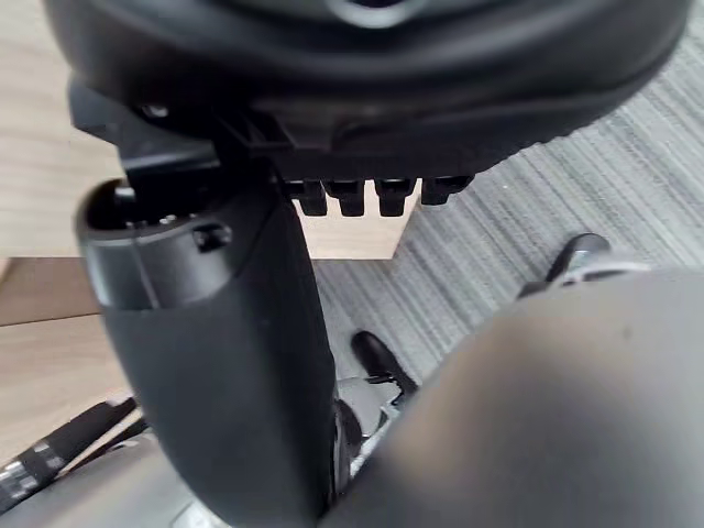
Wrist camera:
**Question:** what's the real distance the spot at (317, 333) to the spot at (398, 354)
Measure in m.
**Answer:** 0.604 metres

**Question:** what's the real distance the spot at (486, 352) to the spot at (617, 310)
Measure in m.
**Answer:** 0.031 metres

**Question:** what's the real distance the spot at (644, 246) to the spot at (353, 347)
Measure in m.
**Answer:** 0.518 metres

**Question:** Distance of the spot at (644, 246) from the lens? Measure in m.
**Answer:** 0.498 metres

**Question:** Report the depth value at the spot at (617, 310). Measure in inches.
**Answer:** 2.8 inches

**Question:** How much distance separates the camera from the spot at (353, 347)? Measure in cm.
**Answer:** 68.7 centimetres

